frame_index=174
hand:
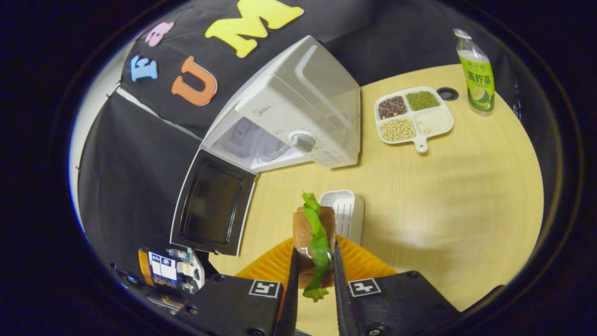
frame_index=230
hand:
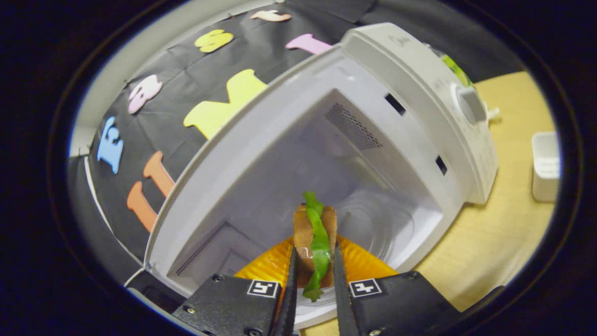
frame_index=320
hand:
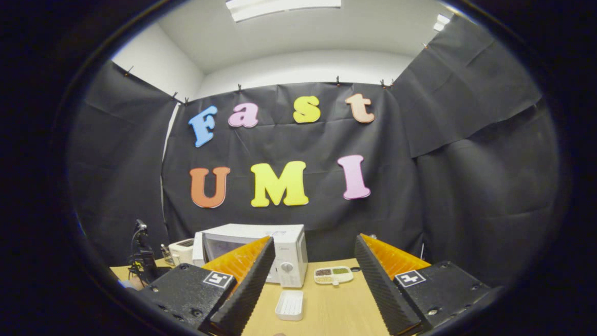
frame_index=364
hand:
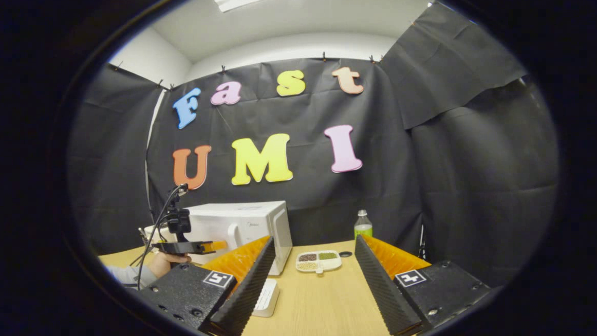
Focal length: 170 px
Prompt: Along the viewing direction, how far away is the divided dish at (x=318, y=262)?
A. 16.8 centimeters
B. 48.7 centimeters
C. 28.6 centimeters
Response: B

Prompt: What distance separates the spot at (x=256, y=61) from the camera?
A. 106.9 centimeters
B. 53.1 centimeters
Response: A

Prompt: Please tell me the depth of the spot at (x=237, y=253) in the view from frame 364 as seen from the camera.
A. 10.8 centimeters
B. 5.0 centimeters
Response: A

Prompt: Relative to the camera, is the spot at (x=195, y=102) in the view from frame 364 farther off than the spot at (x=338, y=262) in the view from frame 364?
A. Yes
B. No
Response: A

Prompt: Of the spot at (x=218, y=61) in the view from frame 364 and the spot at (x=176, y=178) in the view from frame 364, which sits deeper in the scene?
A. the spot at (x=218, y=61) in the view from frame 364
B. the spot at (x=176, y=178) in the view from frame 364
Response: A

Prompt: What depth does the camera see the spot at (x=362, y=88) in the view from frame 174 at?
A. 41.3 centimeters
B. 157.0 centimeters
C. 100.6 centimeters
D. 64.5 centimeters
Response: A

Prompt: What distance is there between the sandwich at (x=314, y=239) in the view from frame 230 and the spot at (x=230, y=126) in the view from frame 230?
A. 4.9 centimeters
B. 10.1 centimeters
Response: B

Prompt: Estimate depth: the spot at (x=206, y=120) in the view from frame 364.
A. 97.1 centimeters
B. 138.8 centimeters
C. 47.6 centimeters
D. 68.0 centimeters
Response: A

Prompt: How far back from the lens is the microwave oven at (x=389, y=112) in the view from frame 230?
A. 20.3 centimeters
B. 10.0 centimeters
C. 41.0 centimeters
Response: B

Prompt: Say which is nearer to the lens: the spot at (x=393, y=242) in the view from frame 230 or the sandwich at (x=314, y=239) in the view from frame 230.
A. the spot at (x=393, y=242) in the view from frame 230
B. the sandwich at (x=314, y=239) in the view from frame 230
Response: B

